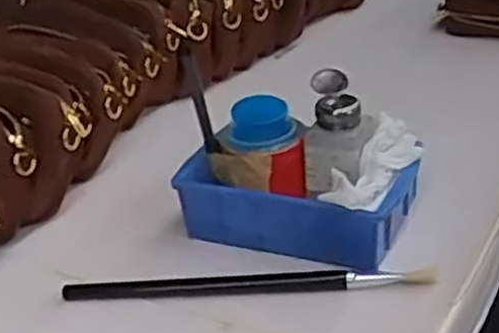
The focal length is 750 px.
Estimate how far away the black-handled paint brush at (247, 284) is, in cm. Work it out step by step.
Edges: (61, 293), (436, 274)
True size across the line of sight ≈ 30.3 cm
Apparent size = sqrt((436 - 61)^2 + (293 - 274)^2) = 375 px
Distance = focal length * true size / apparent size = 750 * 30.3 / 375 = 60.6 cm
